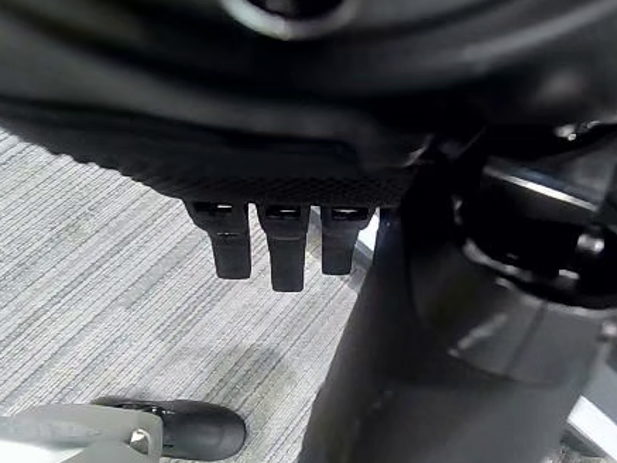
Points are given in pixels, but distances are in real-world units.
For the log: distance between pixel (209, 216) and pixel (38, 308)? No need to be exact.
My estimate is 586mm.
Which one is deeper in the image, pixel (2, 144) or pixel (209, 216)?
Pixel (2, 144) is further away.
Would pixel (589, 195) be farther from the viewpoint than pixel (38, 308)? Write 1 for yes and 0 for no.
0
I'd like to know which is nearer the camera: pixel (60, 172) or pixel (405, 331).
The closer one is pixel (405, 331).
